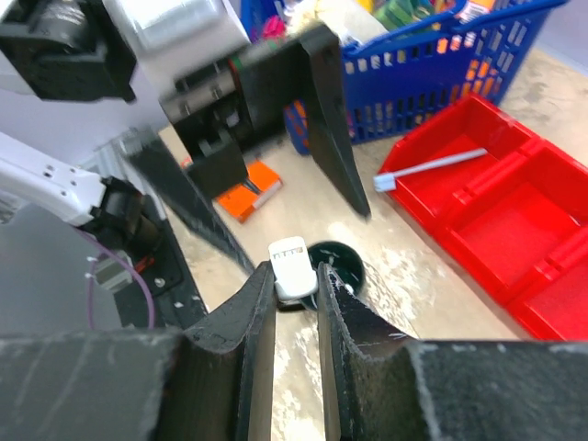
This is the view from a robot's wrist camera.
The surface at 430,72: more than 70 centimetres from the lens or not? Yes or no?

no

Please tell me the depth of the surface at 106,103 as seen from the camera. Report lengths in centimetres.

69.8 centimetres

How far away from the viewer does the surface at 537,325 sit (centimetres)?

39.5 centimetres

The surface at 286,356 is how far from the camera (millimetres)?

482 millimetres

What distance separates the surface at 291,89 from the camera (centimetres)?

23.2 centimetres

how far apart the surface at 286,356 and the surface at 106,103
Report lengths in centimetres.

58.9 centimetres

